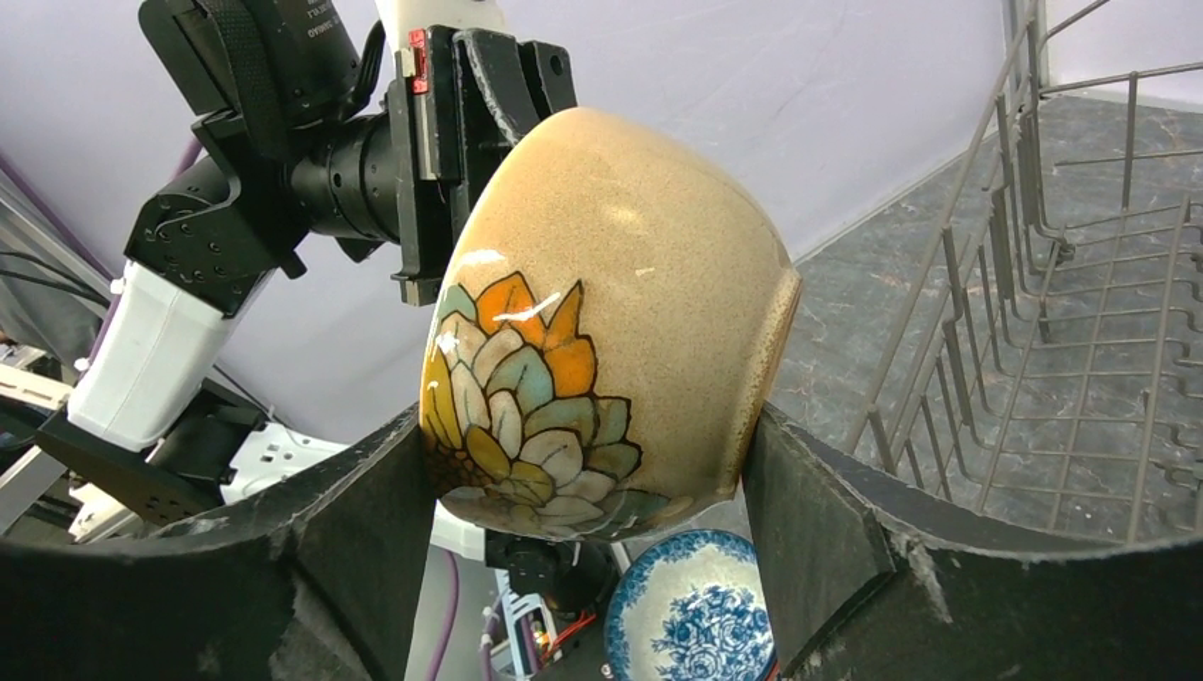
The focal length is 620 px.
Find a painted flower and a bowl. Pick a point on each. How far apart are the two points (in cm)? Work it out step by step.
Painted flower: pixel (528, 443), depth: about 11.6 cm
Bowl: pixel (616, 305), depth: about 11.4 cm
Offset across the image: about 3.1 cm
Depth offset = 11.6 - 11.4 = 0.2 cm
Straight-line distance = sqrt(offset across the image^2 + depth offset^2) = sqrt(3.1^2 + 0.2^2) = 3.1 cm
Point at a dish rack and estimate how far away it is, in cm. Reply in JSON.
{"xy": [1033, 412], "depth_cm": 46.6}
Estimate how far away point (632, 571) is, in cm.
42.3
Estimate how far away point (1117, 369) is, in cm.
45.9
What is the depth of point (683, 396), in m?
0.12
